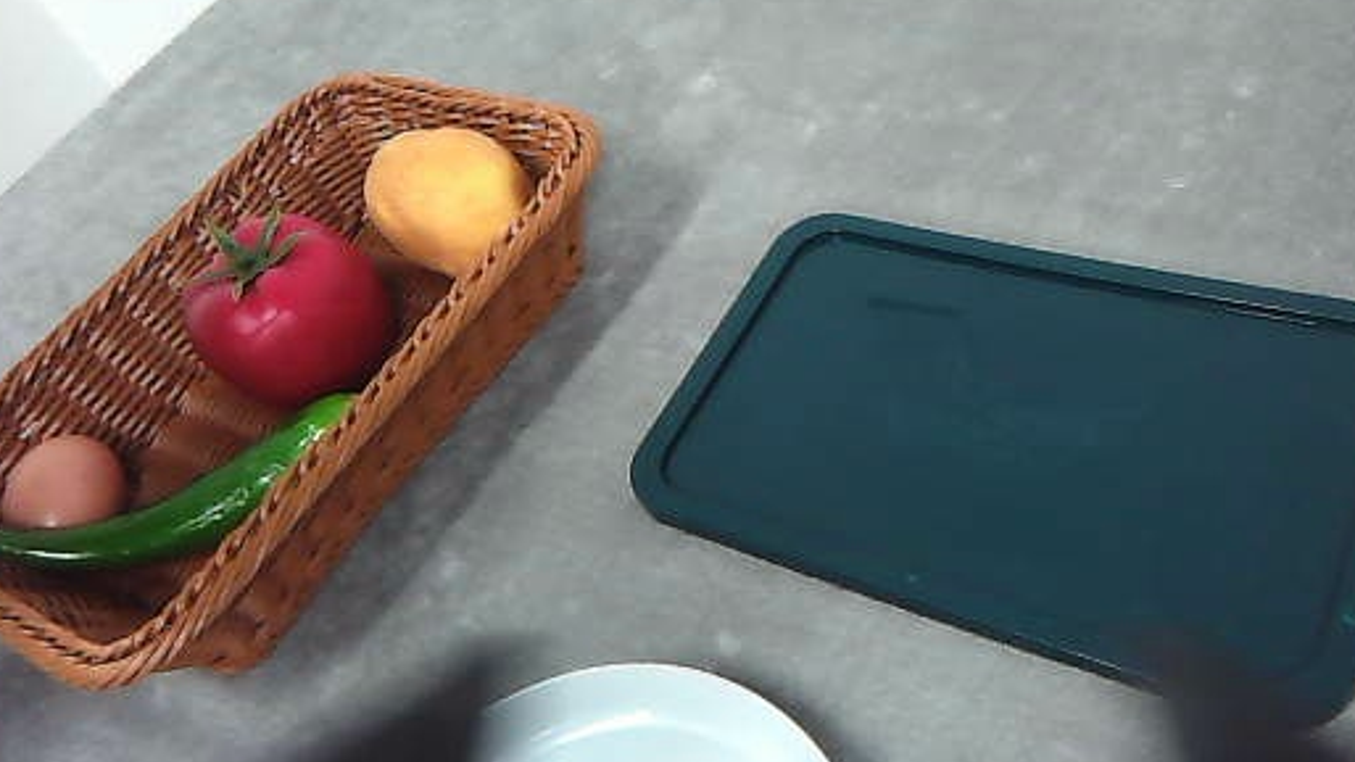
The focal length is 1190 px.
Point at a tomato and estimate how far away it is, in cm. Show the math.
Location: (291, 315)
Endpoints: (240, 388), (334, 232)
Span in pixels = √((334 − 240)² + (388 − 232)²) = 182 px
True span ≈ 7.5 cm
Distance from the camera = focal length × true span / span in pixels = 1190 × 7.5 / 182 = 49.0 cm
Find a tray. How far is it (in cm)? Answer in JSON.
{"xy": [1076, 460], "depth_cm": 42.3}
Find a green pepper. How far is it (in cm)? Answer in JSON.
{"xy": [191, 520], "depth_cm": 46.6}
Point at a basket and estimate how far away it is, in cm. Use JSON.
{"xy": [114, 375], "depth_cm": 53.5}
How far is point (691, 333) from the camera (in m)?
0.52
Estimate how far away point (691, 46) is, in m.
0.66
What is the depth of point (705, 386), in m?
0.49
